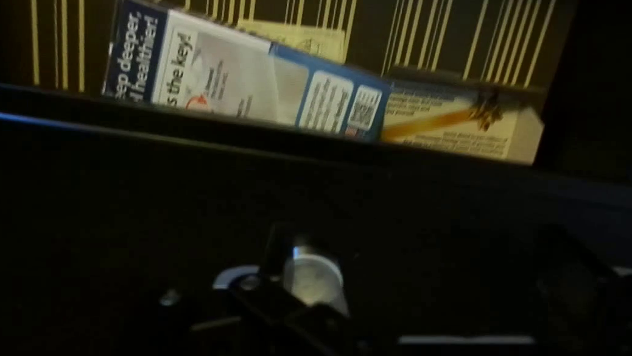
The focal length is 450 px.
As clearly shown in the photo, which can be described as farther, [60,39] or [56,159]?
[60,39]

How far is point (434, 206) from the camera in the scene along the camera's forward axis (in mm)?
296

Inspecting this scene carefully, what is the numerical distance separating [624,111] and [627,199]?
0.299ft

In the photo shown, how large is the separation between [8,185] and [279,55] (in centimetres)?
17.7

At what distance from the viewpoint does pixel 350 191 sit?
11.21 inches

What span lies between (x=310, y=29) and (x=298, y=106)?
147 mm

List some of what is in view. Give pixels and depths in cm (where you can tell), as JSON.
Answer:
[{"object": "printed box", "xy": [275, 81], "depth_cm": 30.1}, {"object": "cylinder", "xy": [315, 283]}]

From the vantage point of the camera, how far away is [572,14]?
434 millimetres

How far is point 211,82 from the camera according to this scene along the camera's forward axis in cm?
29.8

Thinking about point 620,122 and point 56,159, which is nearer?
point 56,159

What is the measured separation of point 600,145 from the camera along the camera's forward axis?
39.1 cm

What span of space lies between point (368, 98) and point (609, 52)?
24.2cm

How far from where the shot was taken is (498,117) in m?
0.461

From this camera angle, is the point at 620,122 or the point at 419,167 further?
the point at 620,122

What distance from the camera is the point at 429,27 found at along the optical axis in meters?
0.430

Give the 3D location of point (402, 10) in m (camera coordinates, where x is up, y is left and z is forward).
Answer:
(0.157, -0.081, 0.424)

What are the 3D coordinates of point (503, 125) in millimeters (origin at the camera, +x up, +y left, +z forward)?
(54, -196, 465)

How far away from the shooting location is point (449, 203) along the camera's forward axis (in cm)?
29.7
